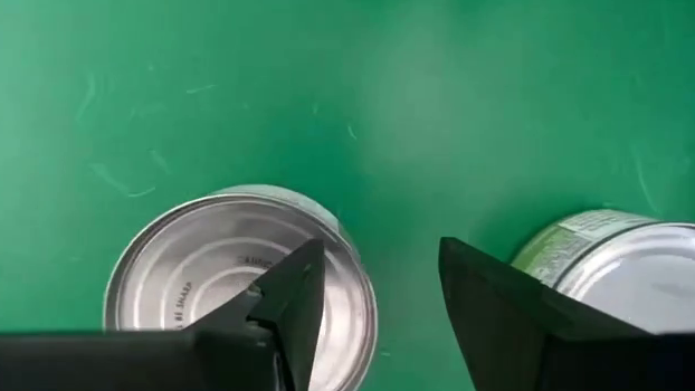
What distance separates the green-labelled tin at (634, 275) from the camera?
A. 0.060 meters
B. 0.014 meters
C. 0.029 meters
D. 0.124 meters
D

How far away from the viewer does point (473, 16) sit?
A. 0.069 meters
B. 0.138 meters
B

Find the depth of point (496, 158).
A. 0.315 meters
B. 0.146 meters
B

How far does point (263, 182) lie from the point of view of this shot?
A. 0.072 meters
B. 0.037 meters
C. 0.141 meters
C

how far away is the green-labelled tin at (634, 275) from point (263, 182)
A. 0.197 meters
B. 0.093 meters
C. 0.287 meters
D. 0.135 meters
D

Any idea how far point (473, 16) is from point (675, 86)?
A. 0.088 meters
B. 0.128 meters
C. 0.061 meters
A

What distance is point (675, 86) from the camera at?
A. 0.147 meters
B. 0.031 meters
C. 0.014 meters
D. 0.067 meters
A

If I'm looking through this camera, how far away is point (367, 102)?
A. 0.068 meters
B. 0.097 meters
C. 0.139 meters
C

